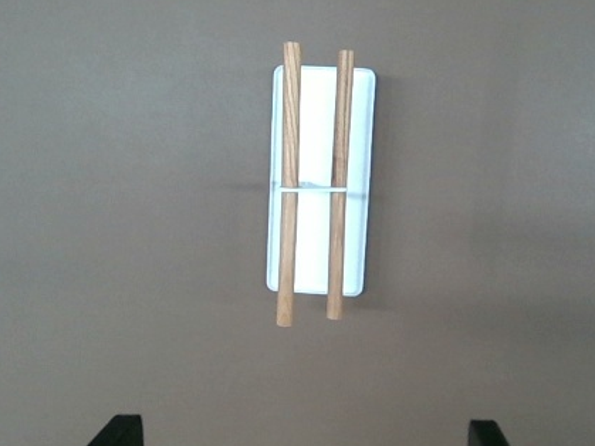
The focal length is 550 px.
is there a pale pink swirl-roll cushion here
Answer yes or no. no
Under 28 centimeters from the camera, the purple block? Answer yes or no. This photo doesn't show any purple block.
How far does the camera sit from the white tray? roughly 55 centimeters
